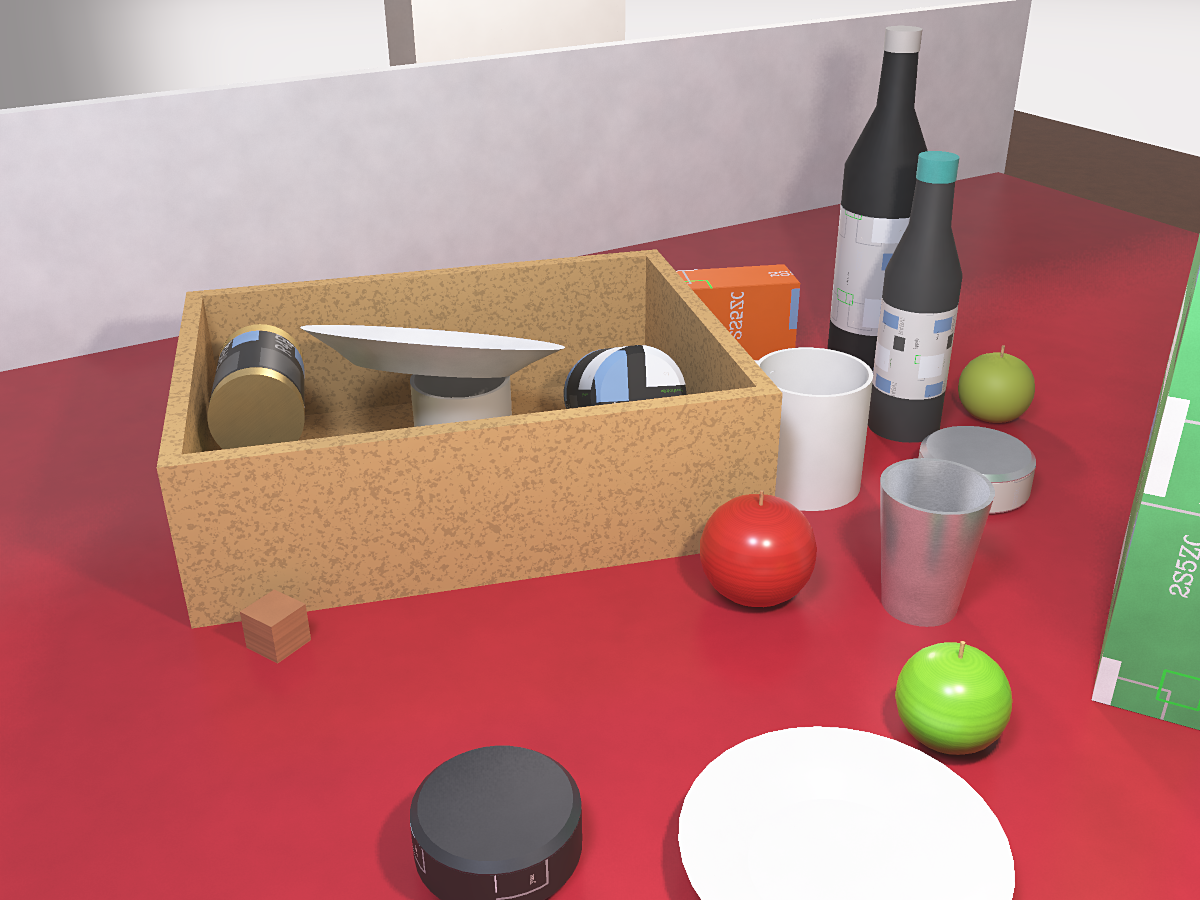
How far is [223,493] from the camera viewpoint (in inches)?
28.40

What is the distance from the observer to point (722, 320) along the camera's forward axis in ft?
3.49

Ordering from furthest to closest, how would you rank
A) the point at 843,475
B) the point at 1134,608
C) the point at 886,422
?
the point at 886,422 > the point at 843,475 > the point at 1134,608

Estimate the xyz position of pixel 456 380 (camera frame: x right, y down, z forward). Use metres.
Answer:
(-0.114, -0.055, 0.931)

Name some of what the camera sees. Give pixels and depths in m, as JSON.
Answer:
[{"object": "mug", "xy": [820, 425], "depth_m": 0.846}]

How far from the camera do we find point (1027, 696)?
69.7 cm

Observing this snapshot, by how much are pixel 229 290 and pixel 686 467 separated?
42.3cm

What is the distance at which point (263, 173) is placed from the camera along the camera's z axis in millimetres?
1157

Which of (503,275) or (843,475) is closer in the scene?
(843,475)

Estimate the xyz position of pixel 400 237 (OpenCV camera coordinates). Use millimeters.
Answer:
(-214, -228, 1259)

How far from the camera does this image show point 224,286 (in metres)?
1.19

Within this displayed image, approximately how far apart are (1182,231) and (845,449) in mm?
838

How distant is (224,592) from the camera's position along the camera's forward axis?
0.75 metres

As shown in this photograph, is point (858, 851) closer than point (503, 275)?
Yes

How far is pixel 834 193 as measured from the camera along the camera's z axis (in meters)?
1.54

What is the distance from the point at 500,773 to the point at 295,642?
204 millimetres

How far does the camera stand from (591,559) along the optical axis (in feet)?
2.67

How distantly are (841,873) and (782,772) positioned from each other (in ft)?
0.21
